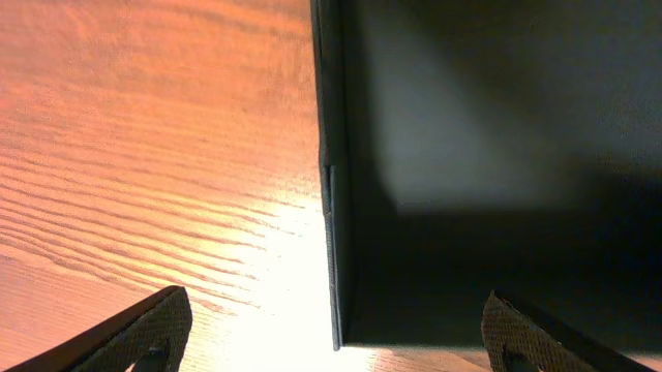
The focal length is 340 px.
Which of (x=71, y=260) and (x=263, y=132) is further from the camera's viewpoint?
(x=71, y=260)

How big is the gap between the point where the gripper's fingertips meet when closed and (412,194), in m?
0.125

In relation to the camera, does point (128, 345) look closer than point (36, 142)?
Yes

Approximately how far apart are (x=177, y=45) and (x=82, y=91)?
79 millimetres

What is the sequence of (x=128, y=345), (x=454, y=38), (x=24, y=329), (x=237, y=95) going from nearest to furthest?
1. (x=128, y=345)
2. (x=454, y=38)
3. (x=237, y=95)
4. (x=24, y=329)

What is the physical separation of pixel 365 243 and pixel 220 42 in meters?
0.155

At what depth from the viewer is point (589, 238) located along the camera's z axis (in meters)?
0.195

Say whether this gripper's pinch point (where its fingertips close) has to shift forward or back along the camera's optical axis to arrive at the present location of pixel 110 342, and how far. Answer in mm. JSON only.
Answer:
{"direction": "back", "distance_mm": 31}

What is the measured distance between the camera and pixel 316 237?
0.222 metres

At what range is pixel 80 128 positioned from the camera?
9.20 inches

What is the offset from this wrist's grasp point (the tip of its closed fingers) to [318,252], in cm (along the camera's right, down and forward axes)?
(-0.9, 1.0, 12.8)

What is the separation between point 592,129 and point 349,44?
5.69 inches

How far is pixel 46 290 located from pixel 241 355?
167mm

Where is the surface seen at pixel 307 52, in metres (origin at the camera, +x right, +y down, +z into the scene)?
(-0.015, -0.081, 0.201)

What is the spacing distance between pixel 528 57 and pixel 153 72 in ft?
0.746

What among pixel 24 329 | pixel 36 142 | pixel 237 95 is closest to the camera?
pixel 237 95

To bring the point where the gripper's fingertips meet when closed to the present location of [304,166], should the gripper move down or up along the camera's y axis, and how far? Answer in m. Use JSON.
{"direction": "up", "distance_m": 0.046}

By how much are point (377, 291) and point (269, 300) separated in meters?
0.081

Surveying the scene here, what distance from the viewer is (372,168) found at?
0.207 meters

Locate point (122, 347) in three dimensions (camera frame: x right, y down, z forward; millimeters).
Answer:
(-43, 33, 68)

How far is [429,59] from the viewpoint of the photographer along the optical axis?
0.626ft

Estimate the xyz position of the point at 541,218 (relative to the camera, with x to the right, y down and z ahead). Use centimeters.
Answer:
(12.3, 1.9, 19.7)

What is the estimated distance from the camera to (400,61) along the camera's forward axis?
0.635 ft

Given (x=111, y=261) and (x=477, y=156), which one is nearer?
(x=477, y=156)

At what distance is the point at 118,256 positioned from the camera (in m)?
0.248

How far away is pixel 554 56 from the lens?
0.181 metres

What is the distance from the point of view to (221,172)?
0.223 m
